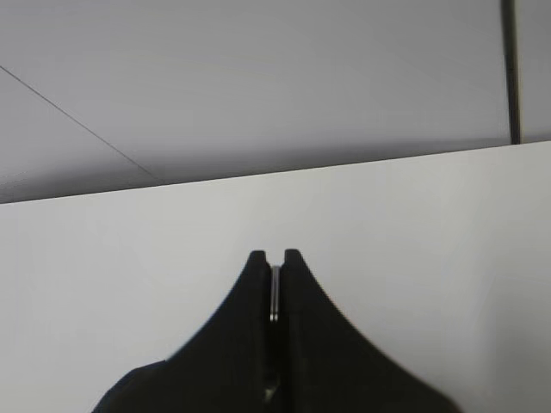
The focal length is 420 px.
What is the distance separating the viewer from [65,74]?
376 mm

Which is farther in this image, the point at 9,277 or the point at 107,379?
the point at 9,277

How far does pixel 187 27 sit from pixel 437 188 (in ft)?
0.71

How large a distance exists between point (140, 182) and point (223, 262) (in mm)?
227

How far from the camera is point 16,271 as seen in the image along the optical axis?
49.5cm

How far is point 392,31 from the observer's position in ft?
0.90

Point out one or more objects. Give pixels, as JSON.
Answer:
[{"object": "zipper ring", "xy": [274, 297]}]

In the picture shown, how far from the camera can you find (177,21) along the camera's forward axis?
0.984 ft

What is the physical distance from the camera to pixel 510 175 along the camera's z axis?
29.8 cm

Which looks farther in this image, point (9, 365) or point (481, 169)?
point (9, 365)

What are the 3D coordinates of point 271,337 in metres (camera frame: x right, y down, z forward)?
(-0.001, 0.035, 0.102)

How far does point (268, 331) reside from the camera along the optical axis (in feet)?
0.29

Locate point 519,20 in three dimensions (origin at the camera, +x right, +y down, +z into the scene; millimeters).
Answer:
(141, -100, 249)

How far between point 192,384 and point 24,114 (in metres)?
0.48

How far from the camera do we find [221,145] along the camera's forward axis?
43.1 cm

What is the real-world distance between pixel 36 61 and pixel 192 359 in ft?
1.26

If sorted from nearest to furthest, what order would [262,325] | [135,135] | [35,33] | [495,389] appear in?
1. [262,325]
2. [495,389]
3. [35,33]
4. [135,135]

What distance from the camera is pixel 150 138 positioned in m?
0.44
